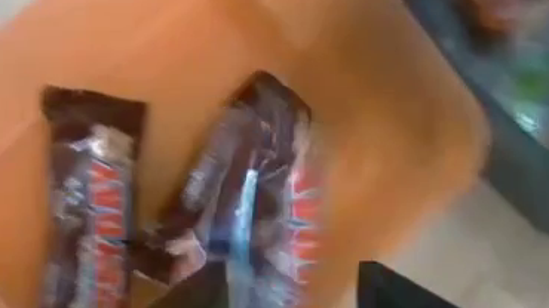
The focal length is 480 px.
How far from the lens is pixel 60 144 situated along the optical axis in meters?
0.173

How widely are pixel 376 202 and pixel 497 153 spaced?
0.057m

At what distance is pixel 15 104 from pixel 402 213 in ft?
0.555

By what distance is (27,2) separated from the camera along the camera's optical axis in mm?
198

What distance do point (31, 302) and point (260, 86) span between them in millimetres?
128

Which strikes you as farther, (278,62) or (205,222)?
(278,62)

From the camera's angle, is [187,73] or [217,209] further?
[187,73]

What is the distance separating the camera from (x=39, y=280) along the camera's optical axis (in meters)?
0.190

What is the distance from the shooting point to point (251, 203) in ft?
0.591

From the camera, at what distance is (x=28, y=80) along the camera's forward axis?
0.196 metres

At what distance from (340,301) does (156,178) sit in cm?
10.3

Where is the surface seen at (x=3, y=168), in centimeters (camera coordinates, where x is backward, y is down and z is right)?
(-19.1, 0.6, -11.0)

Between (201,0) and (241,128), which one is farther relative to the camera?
(201,0)

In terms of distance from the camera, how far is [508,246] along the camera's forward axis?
0.248 metres

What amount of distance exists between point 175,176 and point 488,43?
160 mm

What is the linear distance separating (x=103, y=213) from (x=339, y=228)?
10.6 centimetres

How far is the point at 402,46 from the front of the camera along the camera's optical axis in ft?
0.611

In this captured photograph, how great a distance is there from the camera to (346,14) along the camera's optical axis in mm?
212

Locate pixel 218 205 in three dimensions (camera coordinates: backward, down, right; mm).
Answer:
(-180, 19, -21)

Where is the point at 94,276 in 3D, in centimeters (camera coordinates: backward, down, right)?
(-17.1, 4.5, -6.7)

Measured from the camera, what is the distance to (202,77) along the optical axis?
21.3cm
